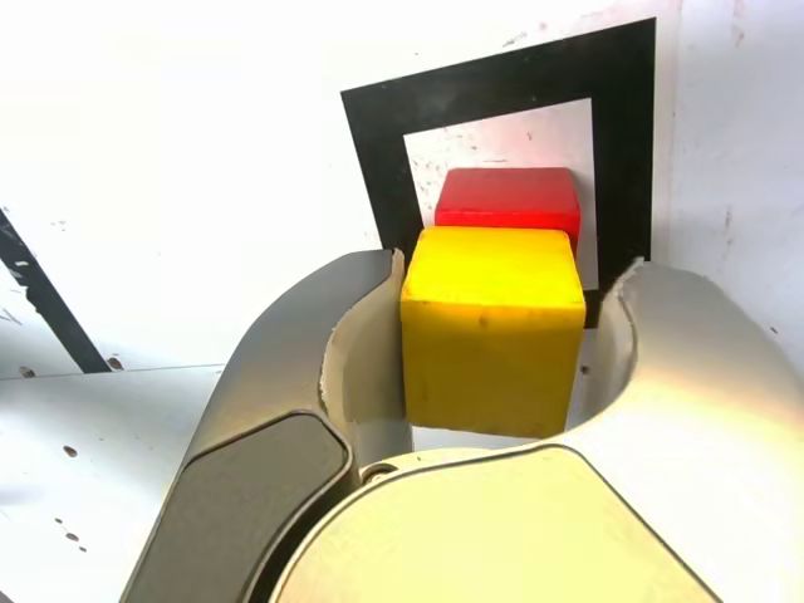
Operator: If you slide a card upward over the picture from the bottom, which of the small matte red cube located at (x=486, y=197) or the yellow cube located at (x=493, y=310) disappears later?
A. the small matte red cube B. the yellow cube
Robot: A
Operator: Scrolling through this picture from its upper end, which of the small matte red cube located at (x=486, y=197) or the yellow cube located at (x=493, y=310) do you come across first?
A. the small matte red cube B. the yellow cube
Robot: A
